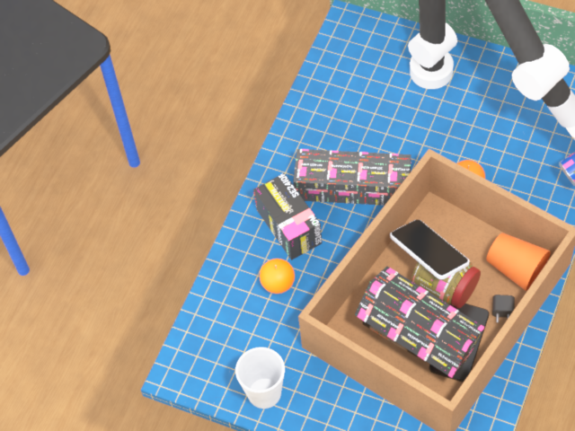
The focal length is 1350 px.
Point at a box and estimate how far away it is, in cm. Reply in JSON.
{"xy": [419, 321], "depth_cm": 219.7}
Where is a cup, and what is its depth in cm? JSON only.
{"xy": [260, 376], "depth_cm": 229.9}
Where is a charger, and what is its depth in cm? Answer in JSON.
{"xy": [502, 306], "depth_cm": 232.1}
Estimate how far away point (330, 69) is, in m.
2.642
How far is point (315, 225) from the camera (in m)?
2.376
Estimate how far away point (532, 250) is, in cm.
231.5
